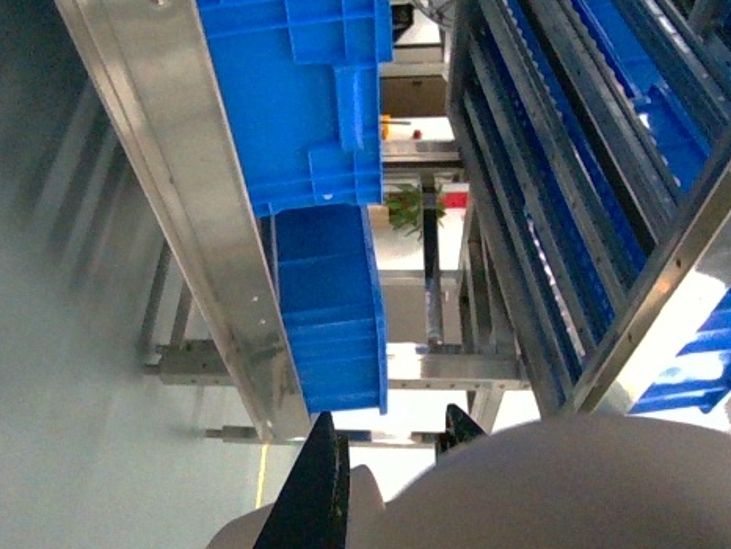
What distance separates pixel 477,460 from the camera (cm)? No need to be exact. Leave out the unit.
7
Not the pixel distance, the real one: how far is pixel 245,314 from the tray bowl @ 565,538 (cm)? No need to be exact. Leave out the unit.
75
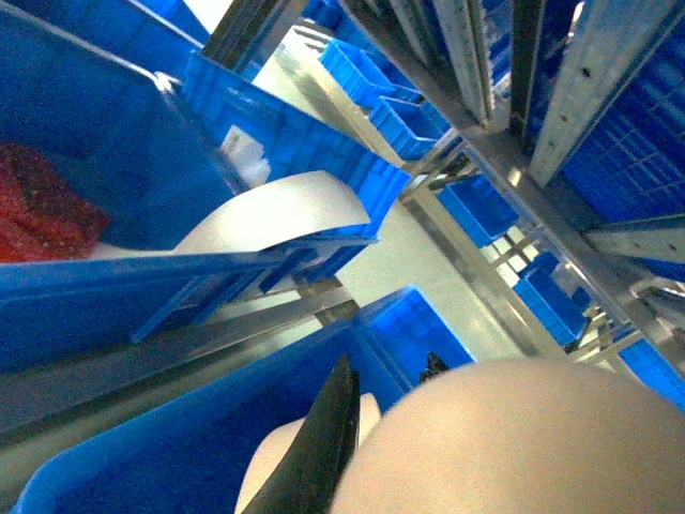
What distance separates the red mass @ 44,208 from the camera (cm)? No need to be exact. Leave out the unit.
45
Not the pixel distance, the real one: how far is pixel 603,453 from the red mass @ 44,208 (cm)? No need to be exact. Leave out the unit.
54
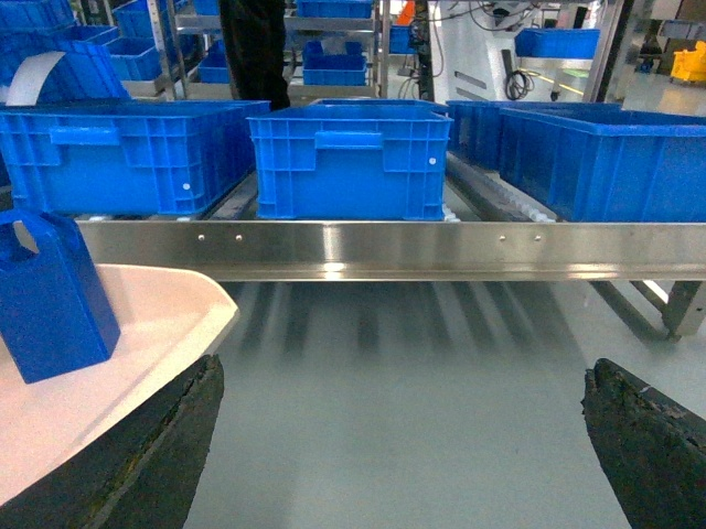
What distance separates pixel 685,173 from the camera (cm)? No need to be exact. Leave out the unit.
71
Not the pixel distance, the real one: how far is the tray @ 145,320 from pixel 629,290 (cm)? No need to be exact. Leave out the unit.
143
